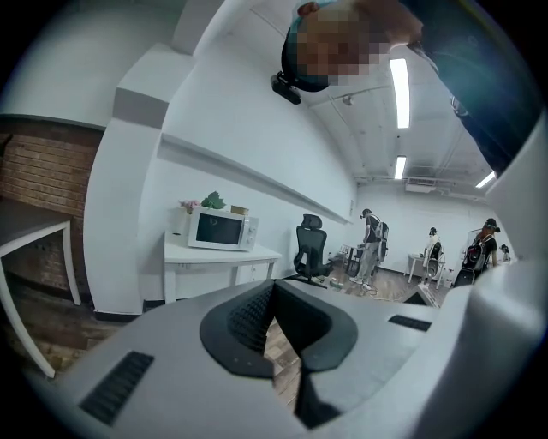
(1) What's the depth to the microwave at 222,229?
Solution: 0.78 m
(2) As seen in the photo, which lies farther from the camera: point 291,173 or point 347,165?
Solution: point 347,165
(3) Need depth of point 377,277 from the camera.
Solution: 2.78 m
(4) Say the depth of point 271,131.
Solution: 1.33 m
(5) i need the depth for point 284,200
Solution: 1.85 m
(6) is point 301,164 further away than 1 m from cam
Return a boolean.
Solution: true
